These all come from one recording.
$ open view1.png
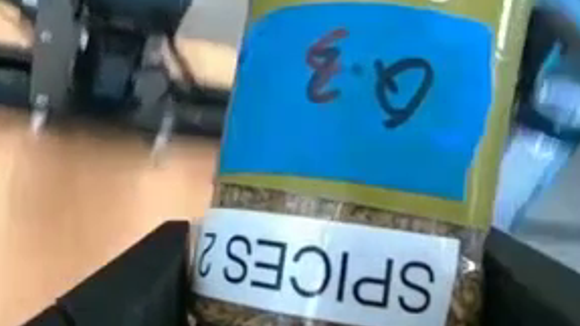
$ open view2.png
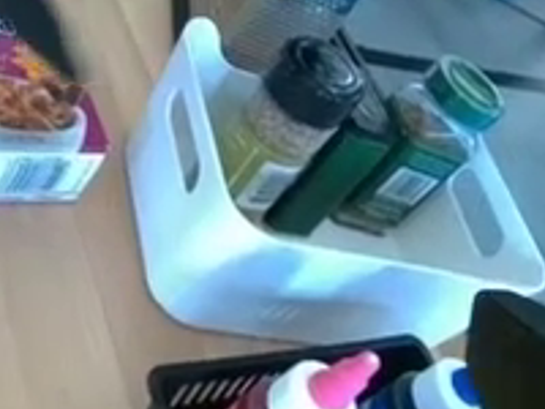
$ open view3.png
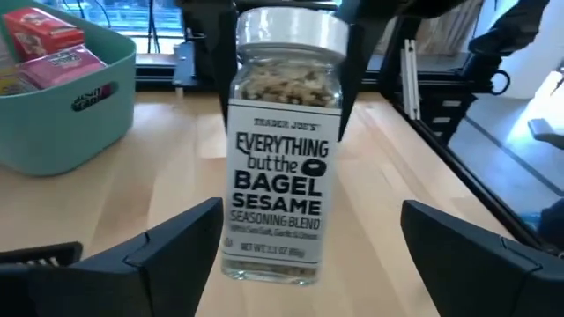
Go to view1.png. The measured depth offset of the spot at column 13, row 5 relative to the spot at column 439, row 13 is 58.2 centimetres.
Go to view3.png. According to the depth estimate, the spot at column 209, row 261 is 9.3 centimetres from the camera.
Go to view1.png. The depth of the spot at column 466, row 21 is 8.7 centimetres.
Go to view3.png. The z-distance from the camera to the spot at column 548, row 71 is 253.8 centimetres.
